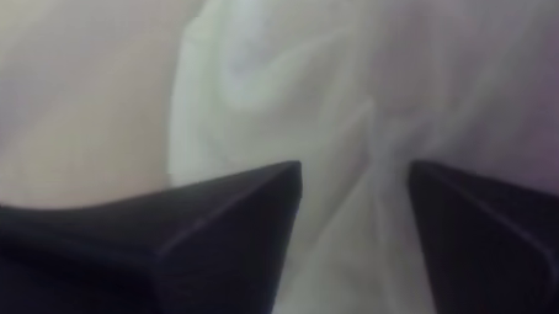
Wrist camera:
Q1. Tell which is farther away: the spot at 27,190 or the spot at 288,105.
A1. spot at 27,190

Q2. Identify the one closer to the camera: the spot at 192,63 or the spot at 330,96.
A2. spot at 330,96

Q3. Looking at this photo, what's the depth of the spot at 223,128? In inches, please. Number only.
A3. 7.6

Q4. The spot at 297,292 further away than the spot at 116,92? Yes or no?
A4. No

